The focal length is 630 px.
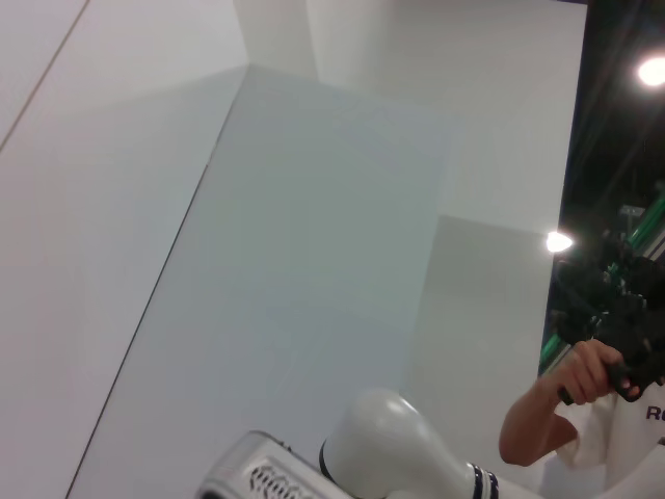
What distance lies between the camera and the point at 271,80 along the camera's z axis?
1.191 m

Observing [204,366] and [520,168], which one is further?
[520,168]

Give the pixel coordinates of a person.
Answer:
[582, 395]

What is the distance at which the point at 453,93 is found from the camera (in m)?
2.376

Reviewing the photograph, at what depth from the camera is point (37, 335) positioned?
72.8cm

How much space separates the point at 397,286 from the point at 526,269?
3.797ft

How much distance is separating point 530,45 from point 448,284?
1088mm

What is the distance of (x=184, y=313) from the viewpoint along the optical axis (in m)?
0.973

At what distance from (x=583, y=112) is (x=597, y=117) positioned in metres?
0.103

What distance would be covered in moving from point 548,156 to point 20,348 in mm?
1931

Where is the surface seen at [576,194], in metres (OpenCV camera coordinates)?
(1.940, -0.447, 4.945)

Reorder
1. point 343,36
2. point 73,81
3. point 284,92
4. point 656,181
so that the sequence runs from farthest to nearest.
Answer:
point 656,181, point 343,36, point 284,92, point 73,81

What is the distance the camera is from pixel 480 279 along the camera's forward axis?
2022 millimetres

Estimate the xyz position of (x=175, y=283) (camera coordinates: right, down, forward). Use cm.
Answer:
(-23.6, 4.8, 99.5)

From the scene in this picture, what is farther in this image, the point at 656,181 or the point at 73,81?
the point at 656,181

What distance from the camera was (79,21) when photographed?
2.344ft

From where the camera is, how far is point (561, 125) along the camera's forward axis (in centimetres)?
228.1

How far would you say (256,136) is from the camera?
1128mm
